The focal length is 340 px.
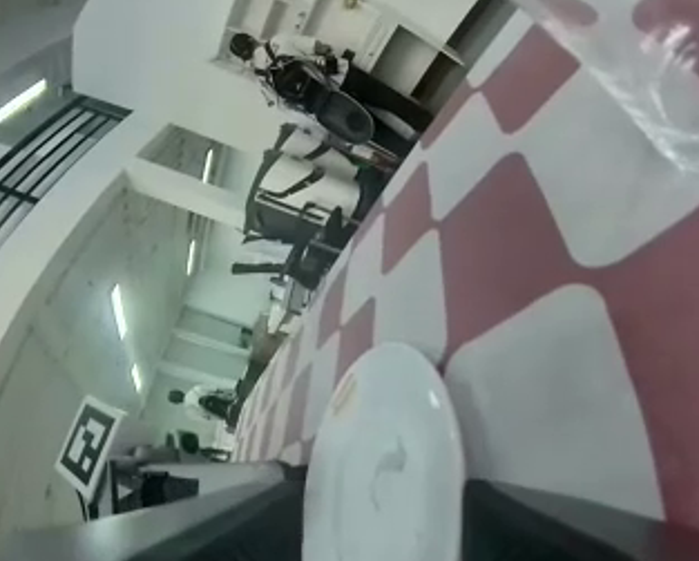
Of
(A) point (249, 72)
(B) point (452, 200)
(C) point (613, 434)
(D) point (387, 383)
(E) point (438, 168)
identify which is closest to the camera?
(C) point (613, 434)

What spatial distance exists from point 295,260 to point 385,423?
2.19 metres

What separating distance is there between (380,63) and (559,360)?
3505mm

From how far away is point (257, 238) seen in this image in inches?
101.38

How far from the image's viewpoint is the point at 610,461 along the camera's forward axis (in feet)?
0.19

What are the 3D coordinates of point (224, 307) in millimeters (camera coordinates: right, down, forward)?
(-2205, 445, 5788)

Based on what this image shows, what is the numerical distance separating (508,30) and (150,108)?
4.30 m

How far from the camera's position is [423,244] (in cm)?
20.3

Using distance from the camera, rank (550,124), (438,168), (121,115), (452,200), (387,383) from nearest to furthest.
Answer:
(550,124)
(387,383)
(452,200)
(438,168)
(121,115)

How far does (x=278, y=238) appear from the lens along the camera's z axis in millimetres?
2716

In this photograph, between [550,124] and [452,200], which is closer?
[550,124]

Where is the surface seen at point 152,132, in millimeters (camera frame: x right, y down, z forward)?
(-2118, -1612, 3310)

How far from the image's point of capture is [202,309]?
5.74 m

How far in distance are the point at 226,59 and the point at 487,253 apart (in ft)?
11.91

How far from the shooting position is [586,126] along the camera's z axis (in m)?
0.11

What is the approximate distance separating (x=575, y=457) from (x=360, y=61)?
3.02m

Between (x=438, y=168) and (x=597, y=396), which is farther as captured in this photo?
(x=438, y=168)

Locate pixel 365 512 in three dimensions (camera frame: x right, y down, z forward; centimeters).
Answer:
(0.6, 11.6, 14.5)

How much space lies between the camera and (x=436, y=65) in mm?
2867

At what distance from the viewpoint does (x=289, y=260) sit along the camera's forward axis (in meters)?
2.27

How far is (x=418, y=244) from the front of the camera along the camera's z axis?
20.8cm

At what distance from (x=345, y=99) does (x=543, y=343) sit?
2.53 m
